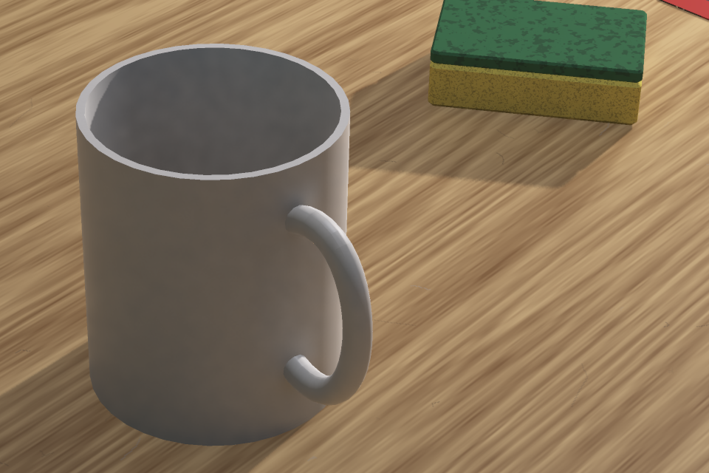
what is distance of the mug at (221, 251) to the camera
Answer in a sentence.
Seen from the camera, the mug at (221, 251) lies at a depth of 25.7 inches.
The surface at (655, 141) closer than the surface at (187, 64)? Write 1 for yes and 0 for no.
0
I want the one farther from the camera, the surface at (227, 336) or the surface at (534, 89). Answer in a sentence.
Comparing the surface at (534, 89) and the surface at (227, 336), the more distant object is the surface at (534, 89).
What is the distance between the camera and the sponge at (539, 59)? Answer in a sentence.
From the viewpoint of this photo, the sponge at (539, 59) is 34.6 inches away.
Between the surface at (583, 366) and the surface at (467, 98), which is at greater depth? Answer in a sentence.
Of the surface at (583, 366) and the surface at (467, 98), the more remote from the camera is the surface at (467, 98).
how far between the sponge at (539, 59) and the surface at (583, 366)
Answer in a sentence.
A straight line from the sponge at (539, 59) to the surface at (583, 366) would be 7.4 inches long.
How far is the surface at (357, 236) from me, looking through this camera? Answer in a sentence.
The image puts the surface at (357, 236) at a depth of 31.9 inches.
